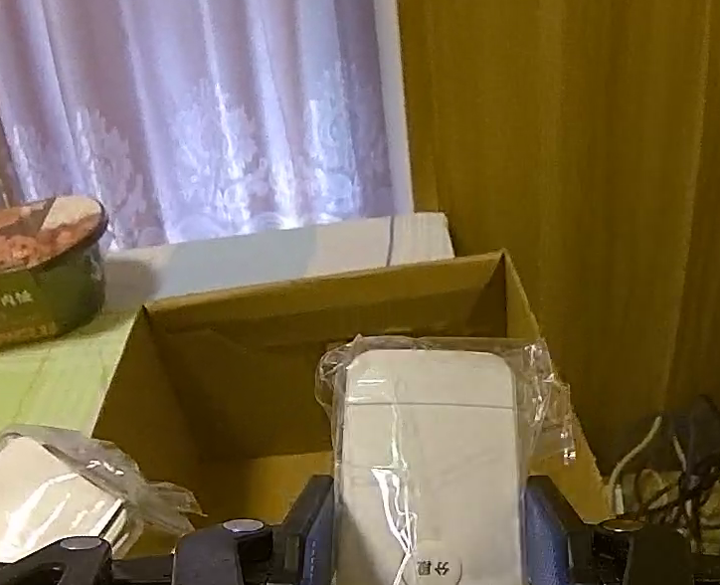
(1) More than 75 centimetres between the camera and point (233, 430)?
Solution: Nope.
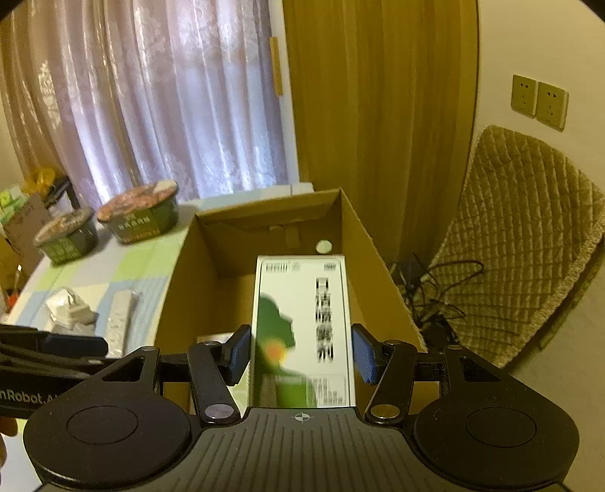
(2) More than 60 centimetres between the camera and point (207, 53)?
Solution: Yep.
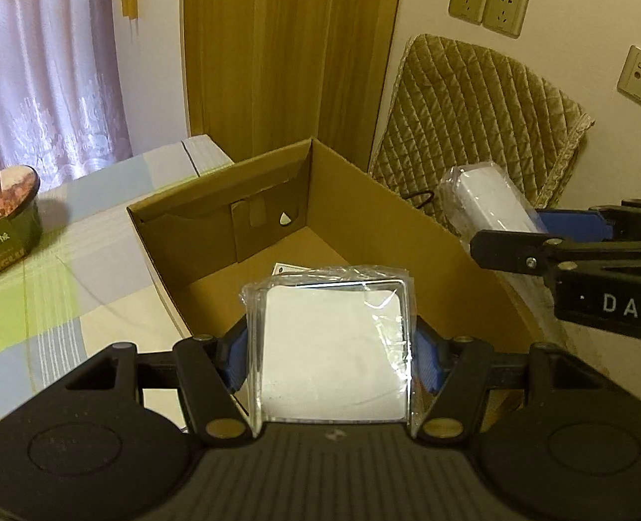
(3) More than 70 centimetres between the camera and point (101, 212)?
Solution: Nope.
